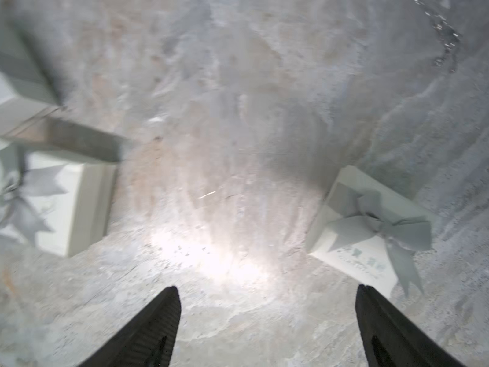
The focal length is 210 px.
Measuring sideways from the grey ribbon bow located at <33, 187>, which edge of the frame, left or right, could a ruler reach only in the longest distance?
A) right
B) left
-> A
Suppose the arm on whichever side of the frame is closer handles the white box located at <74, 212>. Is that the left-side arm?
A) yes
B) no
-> A
